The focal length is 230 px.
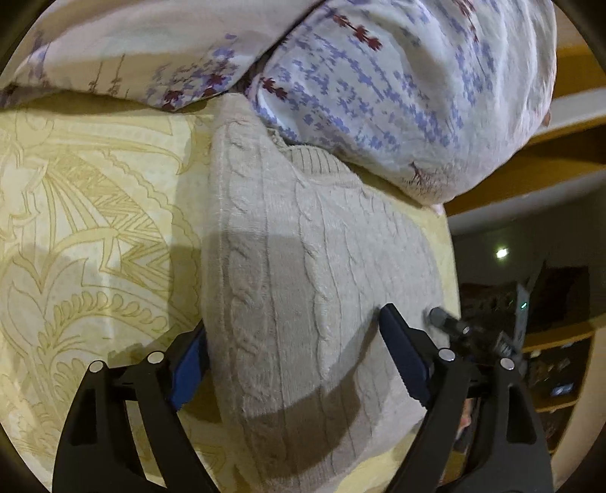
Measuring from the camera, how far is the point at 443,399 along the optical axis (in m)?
0.05

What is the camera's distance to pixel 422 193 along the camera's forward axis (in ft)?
0.88

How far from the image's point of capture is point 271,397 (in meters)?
0.08

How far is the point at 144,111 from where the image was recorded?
9.5cm

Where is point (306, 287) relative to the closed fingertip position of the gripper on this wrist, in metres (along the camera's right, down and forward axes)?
(0.002, -0.018, -0.033)

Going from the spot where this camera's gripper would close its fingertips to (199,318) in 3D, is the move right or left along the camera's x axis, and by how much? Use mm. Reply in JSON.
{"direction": "left", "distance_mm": 50}

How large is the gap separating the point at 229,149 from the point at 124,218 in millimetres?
60

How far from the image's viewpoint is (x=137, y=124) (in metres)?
0.09

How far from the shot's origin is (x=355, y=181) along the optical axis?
175mm

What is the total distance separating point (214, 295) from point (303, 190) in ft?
0.22

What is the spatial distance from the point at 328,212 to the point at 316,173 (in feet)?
0.12

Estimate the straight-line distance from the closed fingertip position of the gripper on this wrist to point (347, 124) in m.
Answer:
0.12

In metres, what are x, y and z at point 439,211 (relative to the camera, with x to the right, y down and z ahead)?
(0.301, -0.077, 0.440)

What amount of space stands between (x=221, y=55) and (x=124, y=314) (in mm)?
134

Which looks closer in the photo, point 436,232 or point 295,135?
point 295,135

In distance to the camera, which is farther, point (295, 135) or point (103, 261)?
point (295, 135)

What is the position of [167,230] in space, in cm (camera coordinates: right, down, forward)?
(-6.5, -0.8, 10.1)

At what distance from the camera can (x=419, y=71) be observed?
102 mm

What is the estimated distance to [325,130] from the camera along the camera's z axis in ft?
0.47

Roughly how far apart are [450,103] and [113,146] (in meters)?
0.22

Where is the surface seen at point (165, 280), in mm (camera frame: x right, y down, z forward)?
(-64, 16, 96)

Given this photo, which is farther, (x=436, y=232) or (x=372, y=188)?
(x=436, y=232)

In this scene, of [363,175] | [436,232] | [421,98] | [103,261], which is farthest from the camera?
[436,232]

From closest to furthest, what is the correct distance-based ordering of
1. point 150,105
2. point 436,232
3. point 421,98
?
point 150,105, point 421,98, point 436,232

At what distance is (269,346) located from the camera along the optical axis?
0.270 ft

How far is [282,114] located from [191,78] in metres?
0.06

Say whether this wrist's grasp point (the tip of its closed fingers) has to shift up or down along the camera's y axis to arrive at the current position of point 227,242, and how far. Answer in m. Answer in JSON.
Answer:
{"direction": "up", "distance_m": 0.036}
